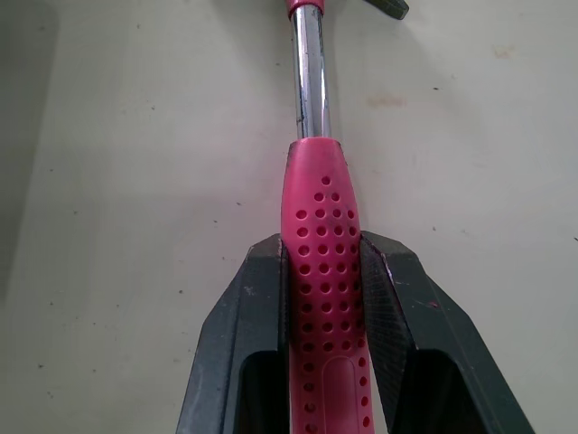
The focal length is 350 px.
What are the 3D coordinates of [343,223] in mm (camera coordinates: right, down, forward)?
(13, 1, 88)

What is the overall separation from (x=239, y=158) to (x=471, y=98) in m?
0.082

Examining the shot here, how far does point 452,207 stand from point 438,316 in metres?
0.058

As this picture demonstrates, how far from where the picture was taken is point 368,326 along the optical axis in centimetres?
8.3

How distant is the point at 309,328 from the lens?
0.278ft

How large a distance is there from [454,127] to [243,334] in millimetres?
98

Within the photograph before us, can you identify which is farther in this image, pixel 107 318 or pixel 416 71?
pixel 416 71

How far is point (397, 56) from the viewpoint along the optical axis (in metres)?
0.116

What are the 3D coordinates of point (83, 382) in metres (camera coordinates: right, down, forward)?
(-0.053, 0.042, 0.089)

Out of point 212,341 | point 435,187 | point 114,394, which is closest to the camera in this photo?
point 212,341

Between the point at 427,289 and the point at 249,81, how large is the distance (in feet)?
0.258

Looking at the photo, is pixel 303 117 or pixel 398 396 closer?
pixel 398 396

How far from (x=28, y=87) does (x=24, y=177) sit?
0.088 feet

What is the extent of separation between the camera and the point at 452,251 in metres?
0.108

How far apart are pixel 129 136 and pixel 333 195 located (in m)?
0.061

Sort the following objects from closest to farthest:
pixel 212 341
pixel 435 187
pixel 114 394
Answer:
1. pixel 212 341
2. pixel 114 394
3. pixel 435 187

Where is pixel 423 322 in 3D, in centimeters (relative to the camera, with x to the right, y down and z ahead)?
(2.3, 1.8, 6.2)

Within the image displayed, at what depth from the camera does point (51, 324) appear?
0.297 ft

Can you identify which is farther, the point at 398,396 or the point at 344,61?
the point at 344,61

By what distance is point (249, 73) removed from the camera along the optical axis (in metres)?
0.108

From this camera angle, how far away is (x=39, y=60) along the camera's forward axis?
0.101 metres

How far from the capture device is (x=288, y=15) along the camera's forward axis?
4.31 inches

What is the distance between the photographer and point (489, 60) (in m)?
0.123
